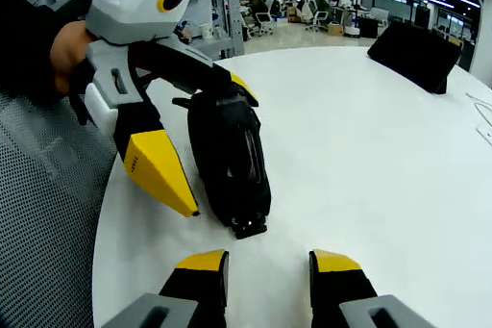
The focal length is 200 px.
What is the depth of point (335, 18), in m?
3.872
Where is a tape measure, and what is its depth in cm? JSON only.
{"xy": [231, 156], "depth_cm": 12.1}
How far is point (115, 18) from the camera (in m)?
0.081
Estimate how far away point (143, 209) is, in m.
0.168
